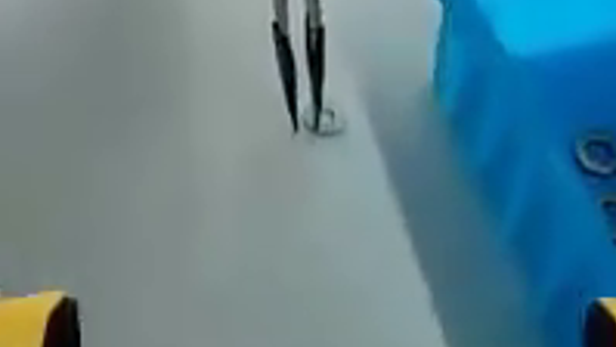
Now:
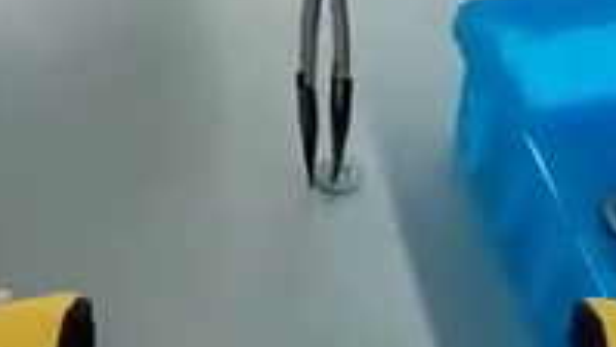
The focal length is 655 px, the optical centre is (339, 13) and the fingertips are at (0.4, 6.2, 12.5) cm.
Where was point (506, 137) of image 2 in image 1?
[482, 81]
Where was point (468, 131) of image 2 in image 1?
[446, 75]
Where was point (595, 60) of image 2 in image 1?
[566, 10]
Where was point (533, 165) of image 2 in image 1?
[509, 106]
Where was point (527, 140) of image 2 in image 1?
[503, 84]
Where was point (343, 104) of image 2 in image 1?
[317, 50]
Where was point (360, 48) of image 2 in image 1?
out of view
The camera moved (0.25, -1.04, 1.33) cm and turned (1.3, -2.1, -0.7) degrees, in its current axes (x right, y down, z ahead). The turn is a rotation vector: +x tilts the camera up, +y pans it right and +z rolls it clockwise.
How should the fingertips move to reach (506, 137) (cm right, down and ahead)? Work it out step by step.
Same point in image 1: (482, 81)
Lens distortion: too large to triangulate
Depth by eye ≈ 17.7 cm
Right of the camera ≈ 4.7 cm
Down from the camera ≈ 3.5 cm
Offset = (right, down, depth) - fingertips = (4.7, 3.5, 17.7) - (0.4, 6.2, 12.5) = (4.3, -2.7, 5.2) cm
Is that point where the fingertips would close? no
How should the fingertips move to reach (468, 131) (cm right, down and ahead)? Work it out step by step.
Same point in image 1: (446, 75)
Lens distortion: small
With the camera's turn undone = (446, 75) rotated by (-1.3, 2.1, 0.7) degrees = (470, 92)
Parallax in y = 92 - 131 = -39 px
Pixels from centre = 92 - 13 = 79 px
Depth = (focal length * move down - pixels from centre * move ahead) / parallax = (655 * (-1.04) - 79 * 1.33) / (-39) = (-681.2 - 105.07) / (-39) = -786.27 / (-39) = 20.2 cm
Right of the camera = (x - centre x) * depth / focal length = (468 - 339) * 20.2 / 655 = 4.0 cm
Down from the camera = (y - centre y) * depth / focal length = (131 - 13) * 20.2 / 655 = 3.6 cm
Offset = (right, down, depth) - fingertips = (4.0, 3.6, 20.2) - (0.4, 6.2, 12.5) = (3.6, -2.6, 7.7) cm
Is that point where the fingertips would close? no
